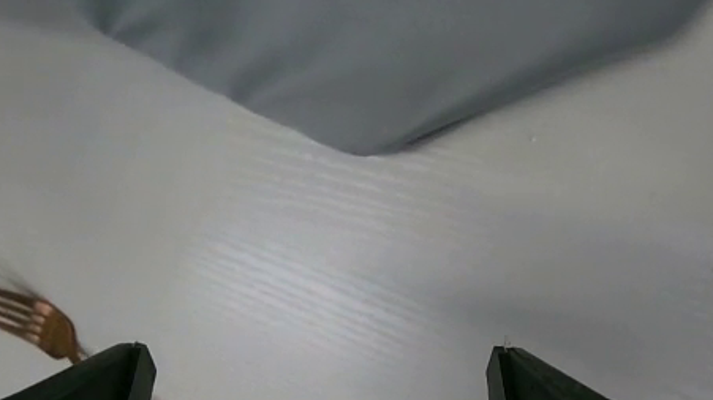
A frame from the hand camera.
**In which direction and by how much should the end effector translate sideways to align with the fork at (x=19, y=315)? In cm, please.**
left by 15.5 cm

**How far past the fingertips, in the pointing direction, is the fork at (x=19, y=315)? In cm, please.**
approximately 10.2 cm

